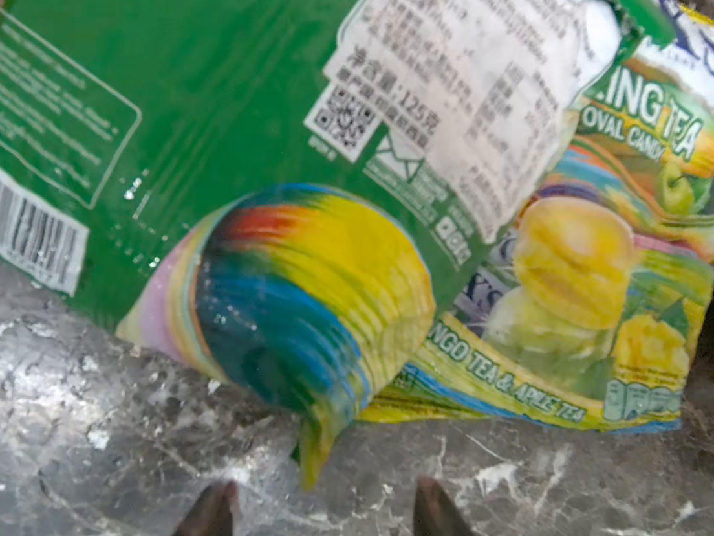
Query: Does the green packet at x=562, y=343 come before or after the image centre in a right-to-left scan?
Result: before
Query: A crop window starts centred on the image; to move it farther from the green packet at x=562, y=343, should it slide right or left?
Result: left
